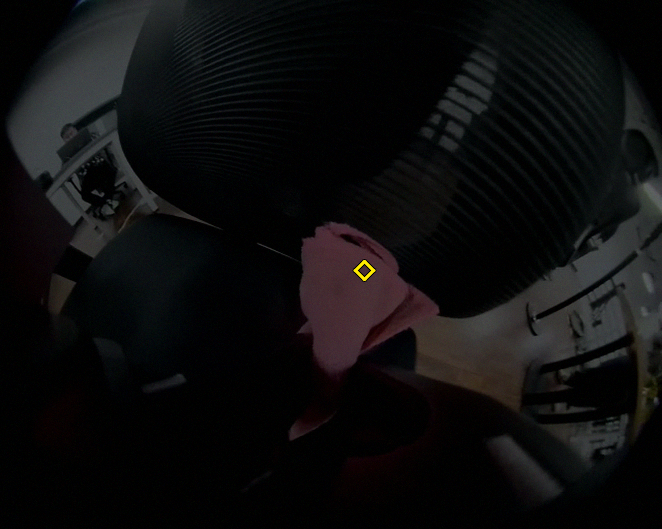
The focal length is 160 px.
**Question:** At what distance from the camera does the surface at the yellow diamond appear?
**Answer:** ~3.0 inches

